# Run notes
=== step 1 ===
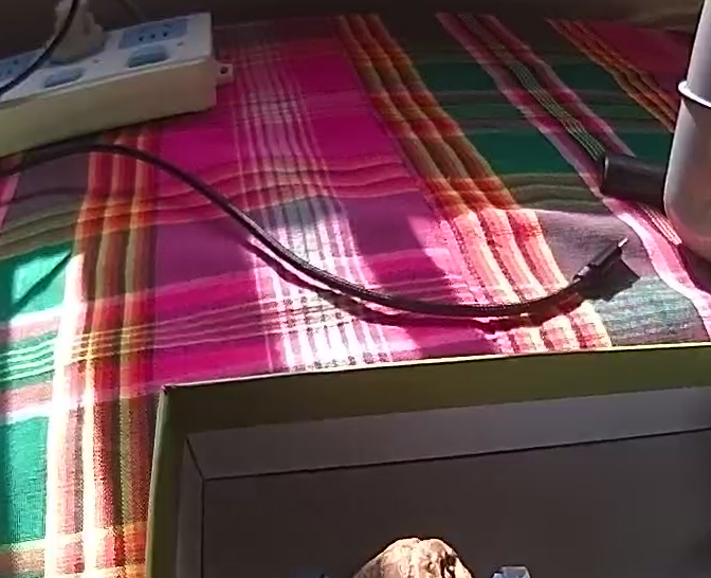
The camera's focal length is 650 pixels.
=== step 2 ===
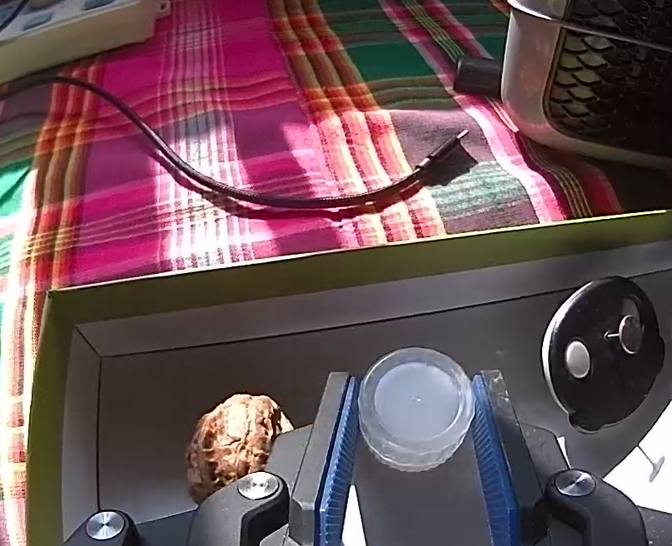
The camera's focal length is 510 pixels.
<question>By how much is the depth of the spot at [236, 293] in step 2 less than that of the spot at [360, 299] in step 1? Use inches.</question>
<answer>2.5 inches.</answer>
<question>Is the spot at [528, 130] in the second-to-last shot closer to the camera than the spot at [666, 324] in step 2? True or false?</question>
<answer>False.</answer>
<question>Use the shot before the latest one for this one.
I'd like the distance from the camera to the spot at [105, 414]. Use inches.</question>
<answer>6.4 inches.</answer>
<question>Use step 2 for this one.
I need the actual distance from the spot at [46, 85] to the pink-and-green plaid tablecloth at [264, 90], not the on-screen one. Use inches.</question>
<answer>5.1 inches.</answer>
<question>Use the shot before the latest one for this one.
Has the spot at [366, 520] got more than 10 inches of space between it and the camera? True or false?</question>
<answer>False.</answer>
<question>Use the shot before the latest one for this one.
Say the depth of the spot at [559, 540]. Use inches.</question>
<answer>5.3 inches.</answer>
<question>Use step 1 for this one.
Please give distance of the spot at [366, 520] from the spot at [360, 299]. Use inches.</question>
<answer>2.8 inches.</answer>
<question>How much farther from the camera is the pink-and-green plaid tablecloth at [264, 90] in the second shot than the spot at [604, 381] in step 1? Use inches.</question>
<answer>3.4 inches.</answer>
